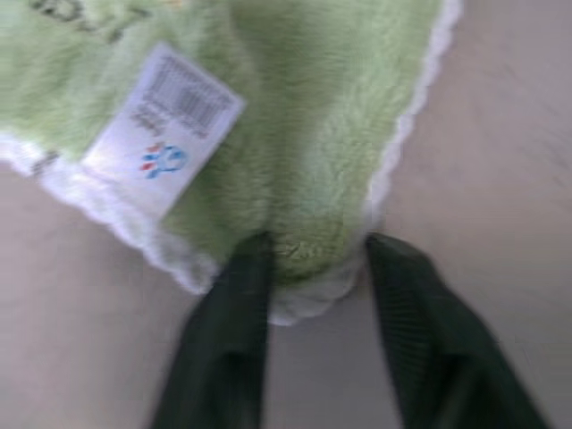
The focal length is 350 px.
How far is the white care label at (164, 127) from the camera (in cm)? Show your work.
True size ≈ 3.7 cm
Opposite edges: (121, 190), (204, 71)
Size in the image = √((204 − 121)² + (190 − 71)²) = 145 px
Depth = focal length × true size ÷ size in the image = 350 × 3.7 ÷ 145 = 8.9 cm
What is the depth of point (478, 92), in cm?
10.5
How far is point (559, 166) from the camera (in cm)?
10.8
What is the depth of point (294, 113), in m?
0.094
